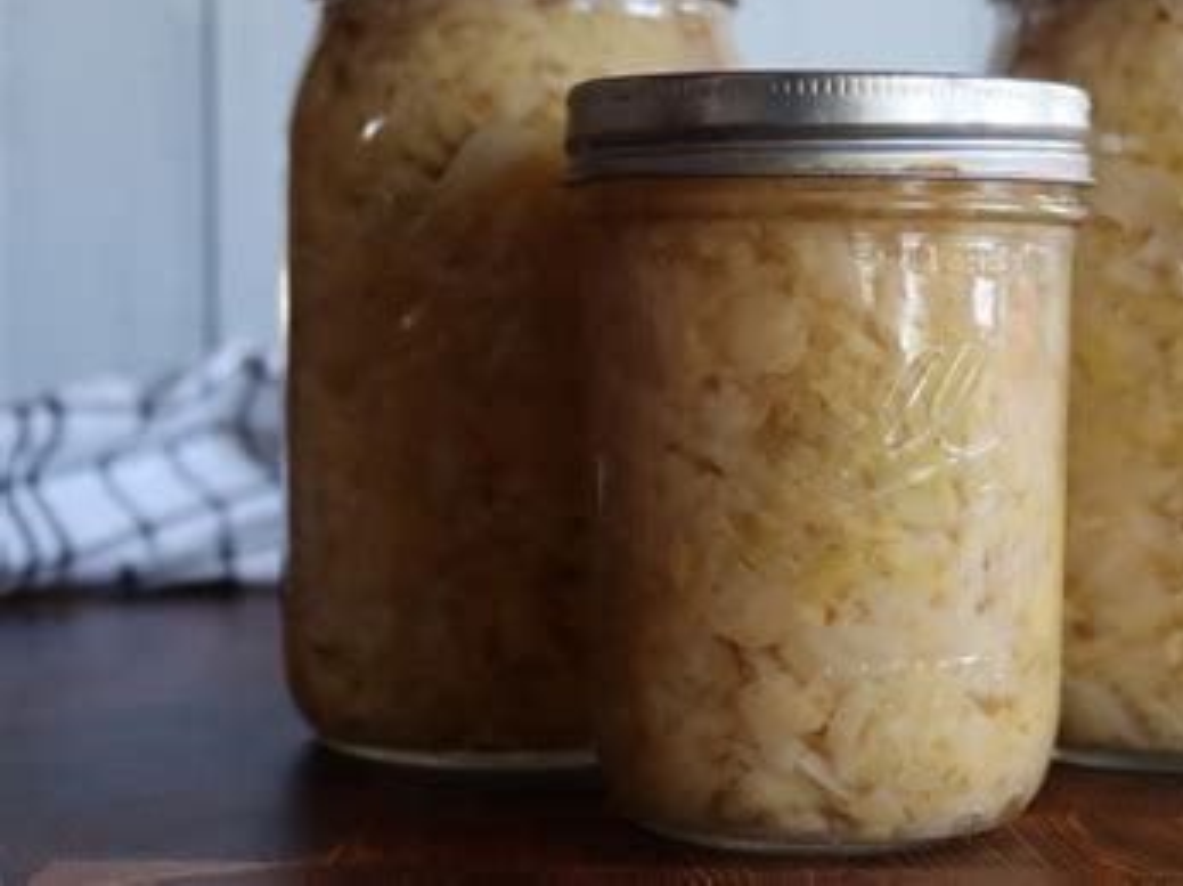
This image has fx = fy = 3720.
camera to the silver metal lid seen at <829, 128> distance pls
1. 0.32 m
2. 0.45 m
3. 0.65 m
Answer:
3
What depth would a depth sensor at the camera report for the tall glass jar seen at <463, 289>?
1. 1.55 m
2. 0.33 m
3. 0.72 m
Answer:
3
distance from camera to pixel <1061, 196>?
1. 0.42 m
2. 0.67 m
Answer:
2
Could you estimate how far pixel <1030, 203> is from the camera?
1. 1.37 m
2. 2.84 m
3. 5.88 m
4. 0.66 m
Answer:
4
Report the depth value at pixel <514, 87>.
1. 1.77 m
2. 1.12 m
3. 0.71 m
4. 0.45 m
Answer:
3
